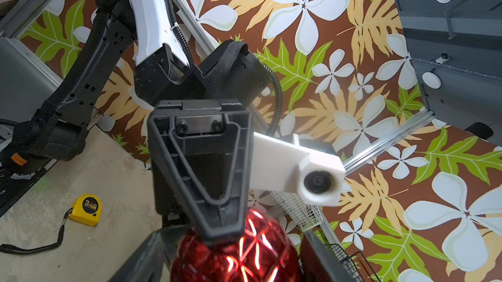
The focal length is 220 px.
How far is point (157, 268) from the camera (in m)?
0.088
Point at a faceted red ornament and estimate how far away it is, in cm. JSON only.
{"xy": [244, 276], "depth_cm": 7.4}
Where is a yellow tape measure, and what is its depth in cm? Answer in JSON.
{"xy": [88, 205], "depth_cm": 46.4}
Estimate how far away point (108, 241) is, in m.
0.484
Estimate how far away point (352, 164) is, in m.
0.871
